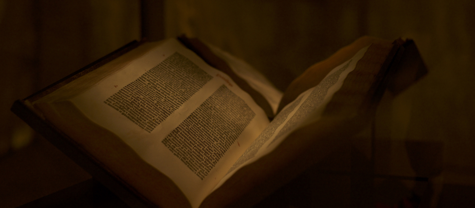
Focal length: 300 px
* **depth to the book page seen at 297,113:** 52 centimeters
